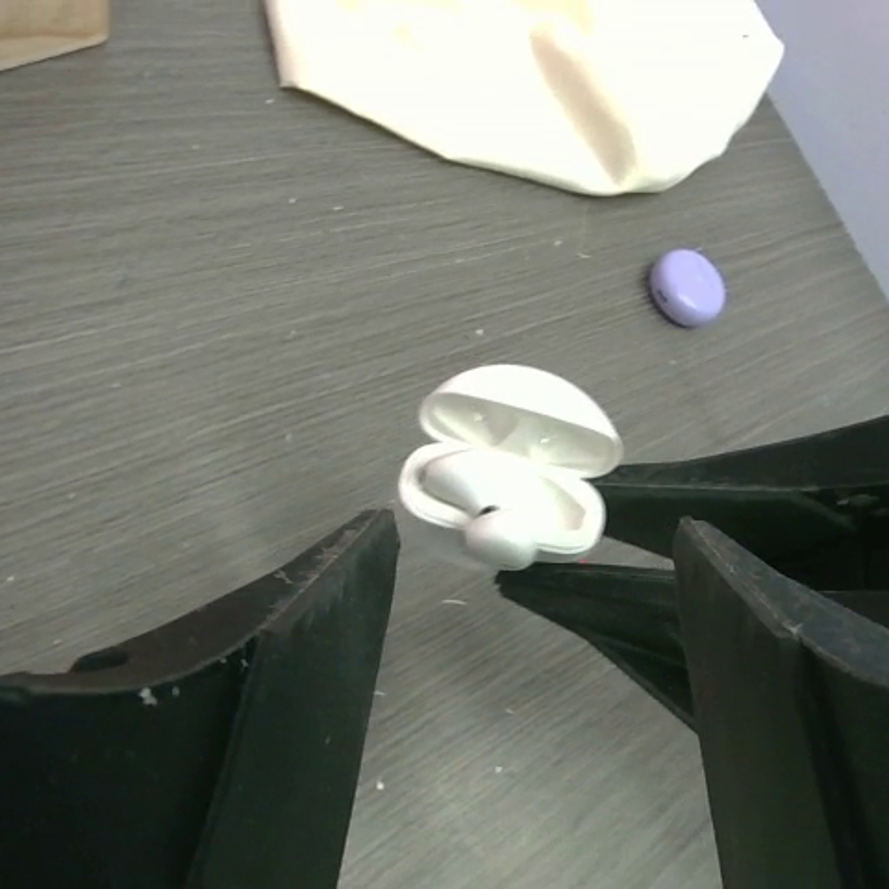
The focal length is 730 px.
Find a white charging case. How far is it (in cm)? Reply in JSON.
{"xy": [519, 412], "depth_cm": 16.1}
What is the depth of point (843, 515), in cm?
17.9
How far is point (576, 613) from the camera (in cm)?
17.5
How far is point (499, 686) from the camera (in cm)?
30.7
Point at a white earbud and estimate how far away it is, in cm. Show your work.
Location: (508, 500)
Endpoints: (460, 452), (536, 554)
Size in the image = sqrt((536 - 460)^2 + (554 - 452)^2) = 127 px
Actual size: about 2.9 cm
Depth = focal length * actual size / size in the image = 730 * 2.9 / 127 = 16.7 cm
